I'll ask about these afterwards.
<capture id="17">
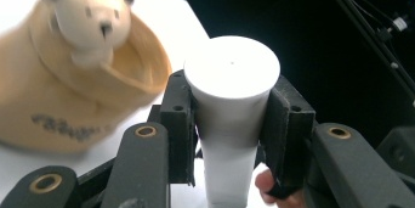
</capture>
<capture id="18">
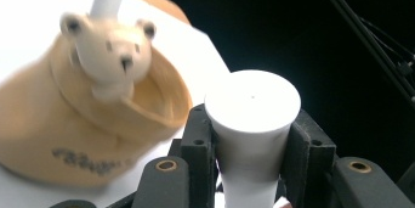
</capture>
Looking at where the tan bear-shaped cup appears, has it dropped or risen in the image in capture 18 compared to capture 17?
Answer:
Dropped
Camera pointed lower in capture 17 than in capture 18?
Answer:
Yes
